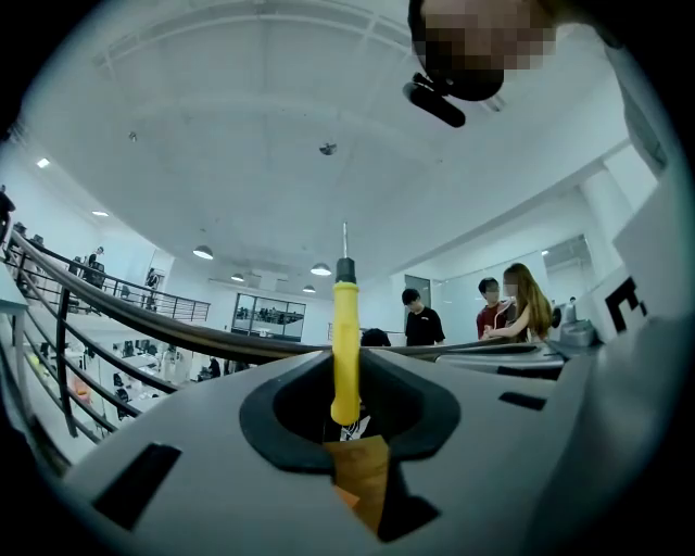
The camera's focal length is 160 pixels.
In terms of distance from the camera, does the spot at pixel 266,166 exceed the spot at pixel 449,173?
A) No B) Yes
B
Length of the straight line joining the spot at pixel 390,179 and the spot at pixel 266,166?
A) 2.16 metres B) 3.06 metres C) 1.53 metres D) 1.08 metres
A
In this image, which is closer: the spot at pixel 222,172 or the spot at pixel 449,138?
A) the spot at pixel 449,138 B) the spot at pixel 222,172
A
